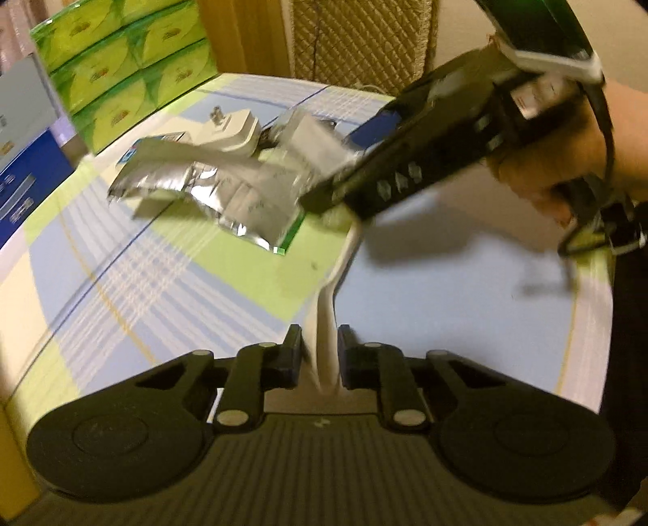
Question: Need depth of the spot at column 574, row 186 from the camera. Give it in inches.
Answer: 4.5 inches

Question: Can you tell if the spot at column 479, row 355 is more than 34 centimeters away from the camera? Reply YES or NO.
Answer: NO

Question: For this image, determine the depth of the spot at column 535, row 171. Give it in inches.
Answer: 4.7 inches

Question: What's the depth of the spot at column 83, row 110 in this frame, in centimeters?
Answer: 29.9 centimeters

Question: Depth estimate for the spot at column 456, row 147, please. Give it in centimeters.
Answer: 10.0 centimeters

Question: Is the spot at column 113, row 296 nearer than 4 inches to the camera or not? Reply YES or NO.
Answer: NO

